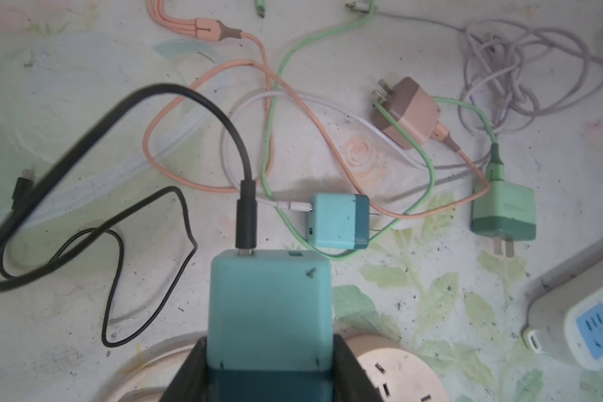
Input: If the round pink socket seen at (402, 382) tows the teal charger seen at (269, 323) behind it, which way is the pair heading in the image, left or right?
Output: right
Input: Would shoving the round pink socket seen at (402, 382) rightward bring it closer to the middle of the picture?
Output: no
